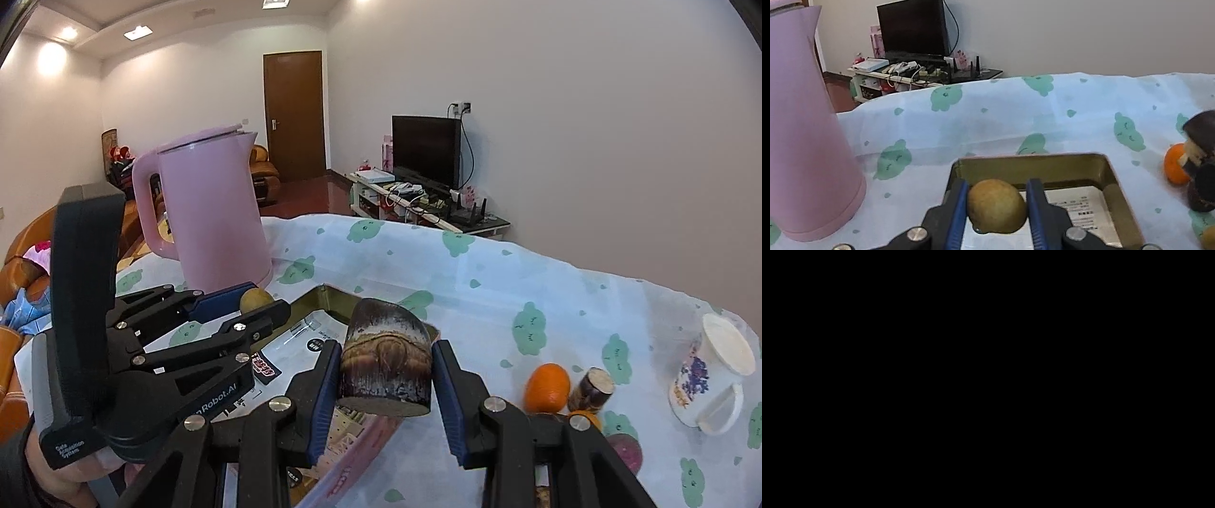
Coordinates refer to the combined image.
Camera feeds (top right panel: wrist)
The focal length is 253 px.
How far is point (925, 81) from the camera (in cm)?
154.1
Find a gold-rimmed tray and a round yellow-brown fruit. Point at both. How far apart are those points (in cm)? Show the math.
Gold-rimmed tray: pixel (1108, 171), depth ≈ 21.3 cm
Round yellow-brown fruit: pixel (996, 206), depth ≈ 10.2 cm
Gap across the image ≈ 10.3 cm
Depth gap = 21.3 - 10.2 = 11.1 cm
Total distance = sqrt(gap across the image^2 + depth gap^2) = sqrt(10.3^2 + 11.1^2) = 15.1 cm
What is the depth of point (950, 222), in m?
0.085
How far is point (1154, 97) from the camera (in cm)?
34.5
